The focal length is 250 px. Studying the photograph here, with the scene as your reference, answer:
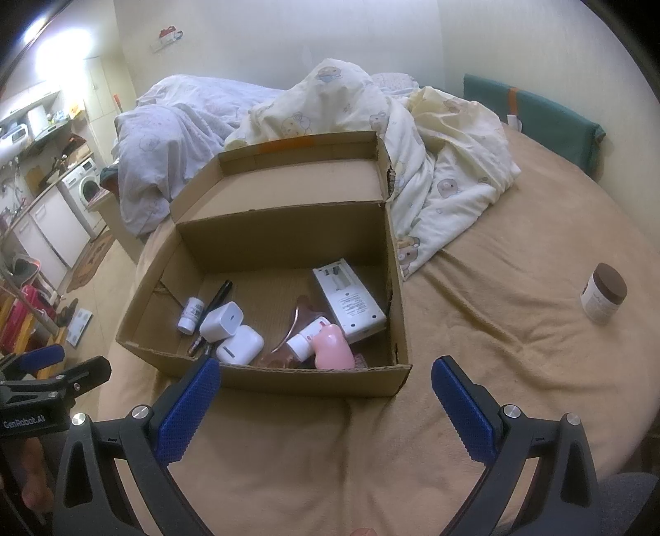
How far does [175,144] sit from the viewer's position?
0.467 m

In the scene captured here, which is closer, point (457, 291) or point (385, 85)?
point (457, 291)

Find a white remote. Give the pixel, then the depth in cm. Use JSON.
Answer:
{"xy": [349, 298], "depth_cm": 27.3}

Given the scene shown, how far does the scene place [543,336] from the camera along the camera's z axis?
0.219 meters

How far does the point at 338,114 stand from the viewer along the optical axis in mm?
402

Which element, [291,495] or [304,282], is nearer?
[291,495]

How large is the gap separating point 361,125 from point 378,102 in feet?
0.240

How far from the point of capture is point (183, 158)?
524 mm

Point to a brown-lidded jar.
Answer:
(602,294)

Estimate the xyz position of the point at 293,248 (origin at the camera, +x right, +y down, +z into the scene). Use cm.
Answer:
(-4.6, -5.0, 32.6)

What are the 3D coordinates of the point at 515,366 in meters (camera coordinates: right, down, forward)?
(0.204, 0.087, 0.212)

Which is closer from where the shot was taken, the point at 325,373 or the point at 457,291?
the point at 325,373

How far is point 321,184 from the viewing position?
0.311 m

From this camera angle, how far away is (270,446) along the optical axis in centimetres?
20.8

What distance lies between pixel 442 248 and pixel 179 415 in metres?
0.352

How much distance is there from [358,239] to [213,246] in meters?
0.199

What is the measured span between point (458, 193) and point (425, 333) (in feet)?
0.819

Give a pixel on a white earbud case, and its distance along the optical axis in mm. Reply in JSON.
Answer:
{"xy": [239, 351], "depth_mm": 266}

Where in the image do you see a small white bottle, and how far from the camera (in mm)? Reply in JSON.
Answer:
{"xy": [190, 316], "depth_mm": 302}

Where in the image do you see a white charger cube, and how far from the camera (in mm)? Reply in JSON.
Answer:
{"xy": [222, 320], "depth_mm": 269}

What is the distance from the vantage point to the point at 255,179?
0.364 metres

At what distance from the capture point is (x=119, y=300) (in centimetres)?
110.2

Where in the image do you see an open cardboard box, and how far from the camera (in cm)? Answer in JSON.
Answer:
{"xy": [288, 382], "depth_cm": 19.7}
